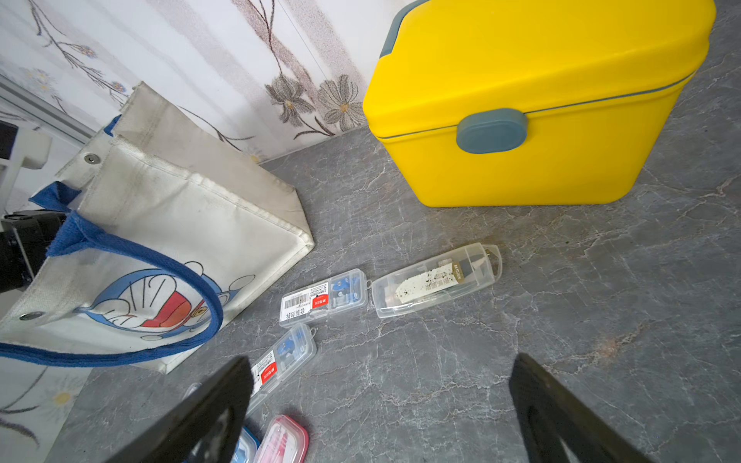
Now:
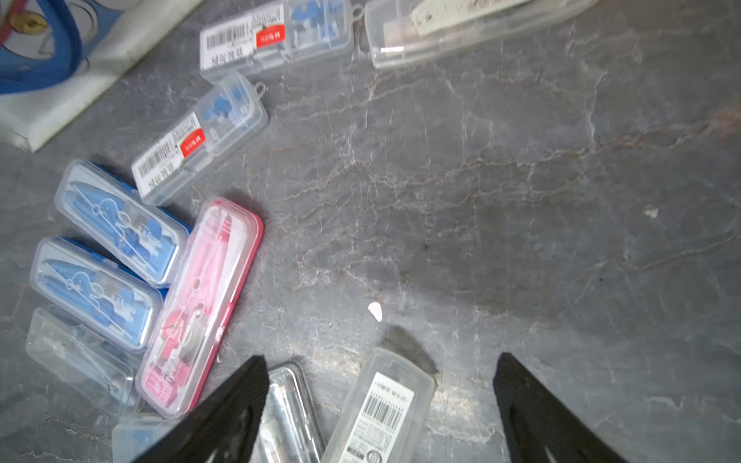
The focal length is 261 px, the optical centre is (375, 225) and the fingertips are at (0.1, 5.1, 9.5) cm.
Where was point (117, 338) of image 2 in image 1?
out of view
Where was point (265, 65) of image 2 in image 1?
[316, 316]
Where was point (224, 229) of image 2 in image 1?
[281, 445]
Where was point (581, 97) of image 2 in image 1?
[508, 335]
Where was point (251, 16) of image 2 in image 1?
[310, 289]
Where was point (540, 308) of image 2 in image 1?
out of view
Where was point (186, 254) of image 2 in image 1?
out of view
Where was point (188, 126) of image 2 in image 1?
[268, 360]
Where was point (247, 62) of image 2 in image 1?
[306, 317]
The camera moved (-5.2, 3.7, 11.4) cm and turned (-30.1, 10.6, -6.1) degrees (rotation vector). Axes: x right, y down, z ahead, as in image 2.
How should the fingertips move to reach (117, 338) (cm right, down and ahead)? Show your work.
In image 1: out of view, so can't triangulate
Estimated depth ≈ 22.0 cm
Right of the camera ≈ -21.8 cm
Down from the camera ≈ 9.0 cm
Offset = (right, down, depth) - fingertips = (-21.8, 9.0, 22.0) - (0.1, 5.1, 9.5) = (-21.9, 3.9, 12.5) cm
If I closed now, would that point be between the fingertips? no
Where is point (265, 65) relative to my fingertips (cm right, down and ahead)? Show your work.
In image 1: (316, 316)
Lens distortion: small, but non-square pixels can throw off triangulation
Estimated depth ≈ 19.4 cm
Right of the camera ≈ -8.2 cm
Down from the camera ≈ -11.1 cm
Offset = (right, down, depth) - fingertips = (-8.2, -11.1, 19.4) - (0.1, 5.1, 9.5) = (-8.3, -16.2, 9.9) cm
If I closed now, would that point be between the fingertips? no
